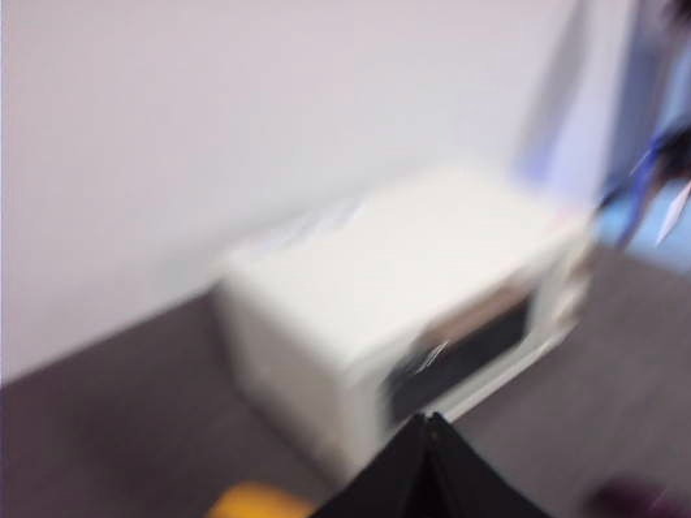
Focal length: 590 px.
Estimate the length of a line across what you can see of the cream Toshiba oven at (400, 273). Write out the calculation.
Actual span ≈ 26.1 cm
Edges: (359, 200), (473, 404)
Span in pixels = sqrt((473 - 359)^2 + (404 - 200)^2) = 234 px
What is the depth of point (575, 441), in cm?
65.3
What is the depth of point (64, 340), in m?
0.736
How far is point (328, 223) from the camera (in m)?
0.623
